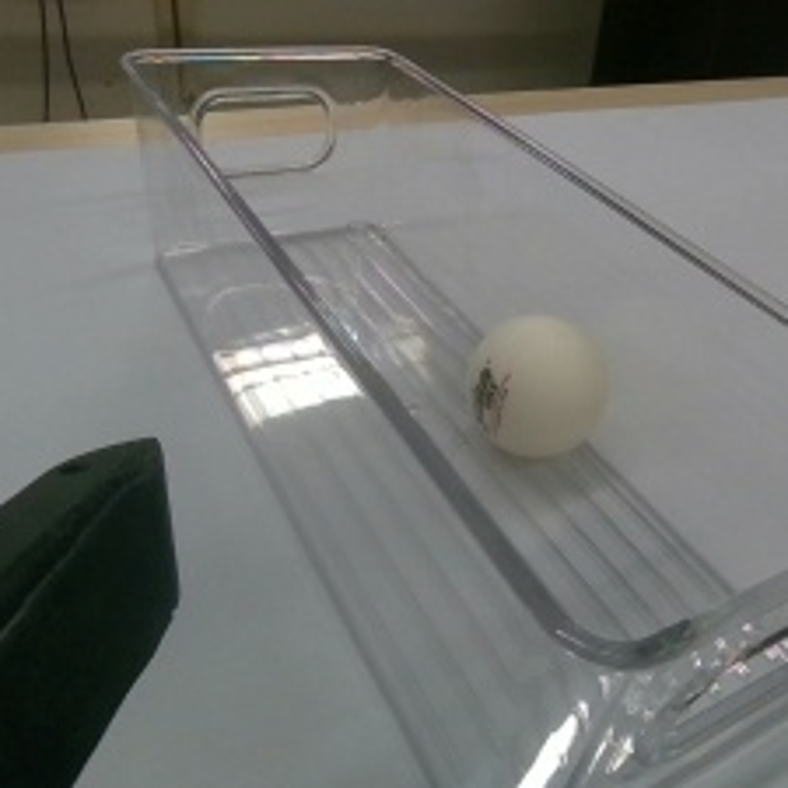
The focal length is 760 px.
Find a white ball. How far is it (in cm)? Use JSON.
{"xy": [541, 376], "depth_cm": 20.1}
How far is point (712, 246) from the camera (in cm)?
35.8
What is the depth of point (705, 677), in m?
0.12
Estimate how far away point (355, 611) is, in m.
0.18
